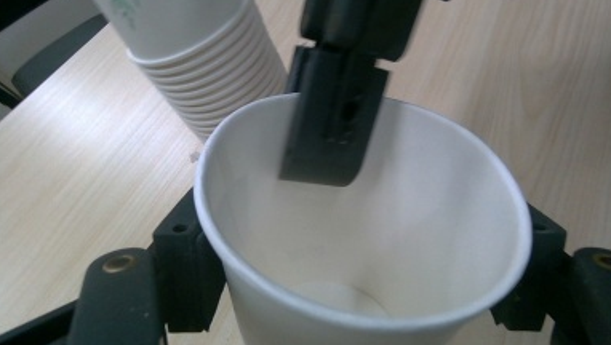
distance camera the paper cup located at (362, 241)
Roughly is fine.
Roughly 114 mm
